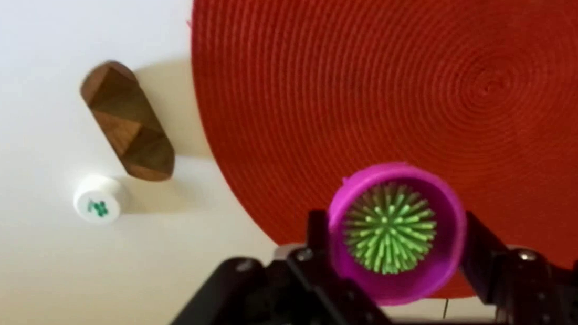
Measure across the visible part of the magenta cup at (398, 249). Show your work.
True size ~ 5.7 cm
Edges: (394, 163), (401, 304)
Size in the image = sqrt((401 - 394)**2 + (304 - 163)**2) = 141 px
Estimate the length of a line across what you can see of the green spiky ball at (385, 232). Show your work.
True size ~ 3.7 cm
Edges: (358, 262), (420, 195)
Size in the image = sqrt((420 - 358)**2 + (262 - 195)**2) = 91 px
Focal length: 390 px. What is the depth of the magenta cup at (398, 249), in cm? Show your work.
Depth = focal length * true size / size in the image = 390 * 5.7 / 141 = 15.8 cm
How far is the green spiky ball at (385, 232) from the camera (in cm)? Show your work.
Depth = focal length * true size / size in the image = 390 * 3.7 / 91 = 15.9 cm
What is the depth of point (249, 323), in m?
0.112
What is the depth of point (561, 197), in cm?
28.9
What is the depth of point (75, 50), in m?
0.219
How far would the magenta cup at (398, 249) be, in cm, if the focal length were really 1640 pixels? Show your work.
Depth = focal length * true size / size in the image = 1640 * 5.7 / 141 = 66.3 cm
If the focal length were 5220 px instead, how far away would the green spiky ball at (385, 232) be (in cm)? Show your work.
Depth = focal length * true size / size in the image = 5220 * 3.7 / 91 = 212.2 cm
